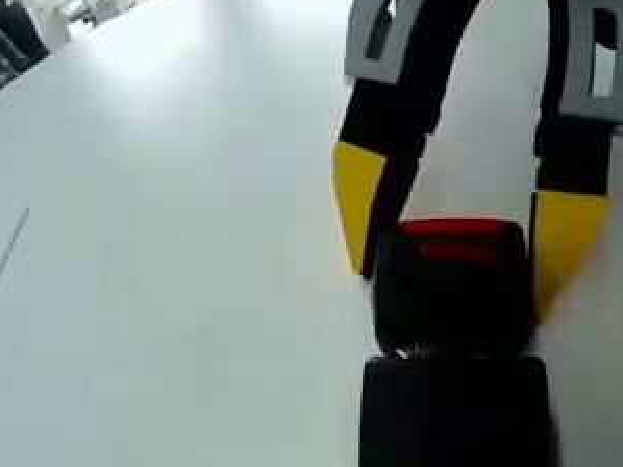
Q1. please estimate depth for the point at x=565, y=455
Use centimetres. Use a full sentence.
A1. Relative to the camera, the point at x=565, y=455 sits at a depth of 9.8 cm.

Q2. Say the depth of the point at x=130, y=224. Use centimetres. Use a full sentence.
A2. Looking through the camera, the point at x=130, y=224 is about 22.0 cm away.

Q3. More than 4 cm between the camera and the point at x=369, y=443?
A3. yes

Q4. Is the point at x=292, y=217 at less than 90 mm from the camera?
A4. no

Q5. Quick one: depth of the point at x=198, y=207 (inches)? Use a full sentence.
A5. The distance between the lens and the point at x=198, y=207 is 8.2 in.

